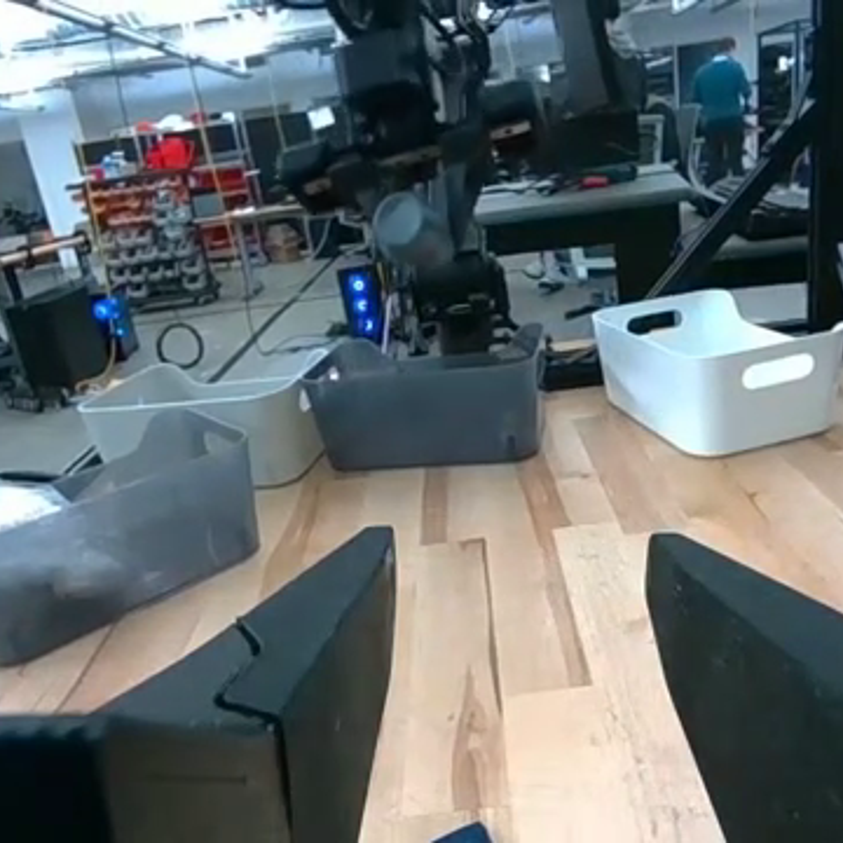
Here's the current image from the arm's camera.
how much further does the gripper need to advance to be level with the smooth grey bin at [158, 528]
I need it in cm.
Around 26.1 cm forward.
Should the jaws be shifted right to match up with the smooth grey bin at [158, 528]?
nope
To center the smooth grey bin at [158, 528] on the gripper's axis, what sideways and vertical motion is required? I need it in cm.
The gripper should go 16.8 cm left and 13.1 cm down.
